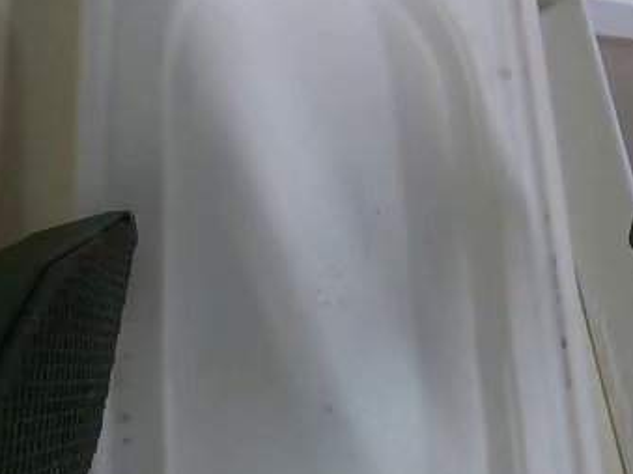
Depth comparison of the spot at pixel 83,200 and the spot at pixel 415,286: the farther is the spot at pixel 415,286.
In camera coordinates, the spot at pixel 393,234 has a depth of 139 mm.
The segment joining the spot at pixel 441,336 and the spot at pixel 83,200 has a length of 69 mm.
